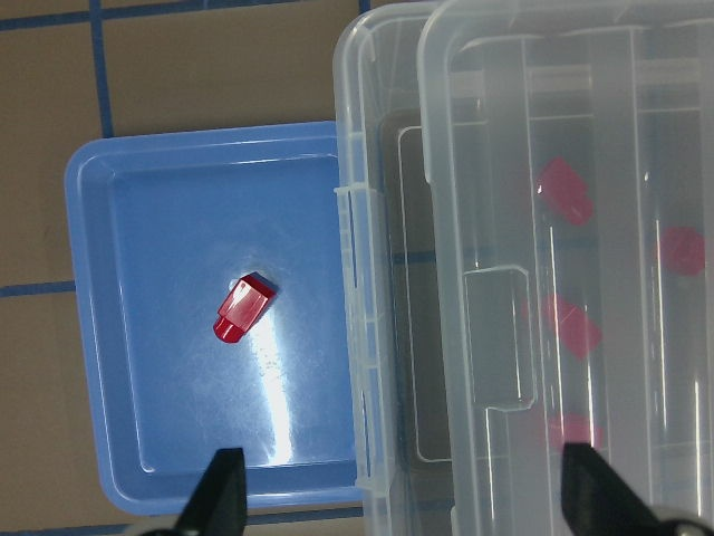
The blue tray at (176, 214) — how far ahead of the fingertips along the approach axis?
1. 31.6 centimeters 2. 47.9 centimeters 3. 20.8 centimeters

1. 31.6 centimeters

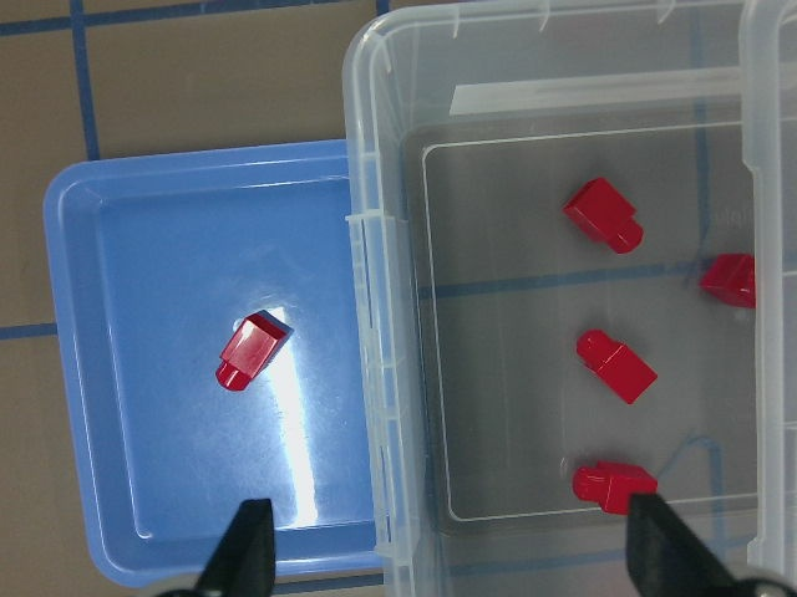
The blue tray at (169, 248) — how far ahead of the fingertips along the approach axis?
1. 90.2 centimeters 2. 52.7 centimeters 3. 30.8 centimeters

3. 30.8 centimeters

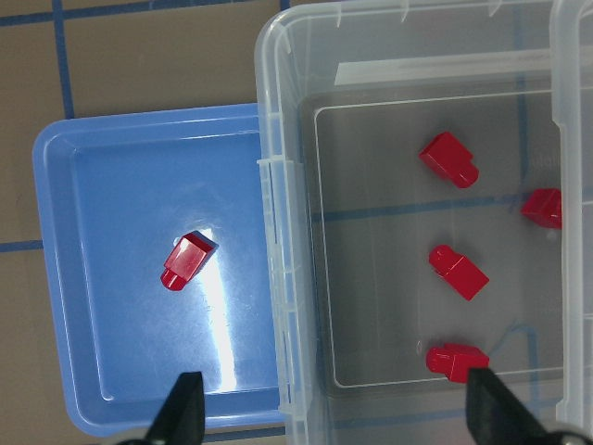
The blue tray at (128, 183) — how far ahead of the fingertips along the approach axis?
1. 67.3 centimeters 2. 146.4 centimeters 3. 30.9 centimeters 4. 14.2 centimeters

3. 30.9 centimeters

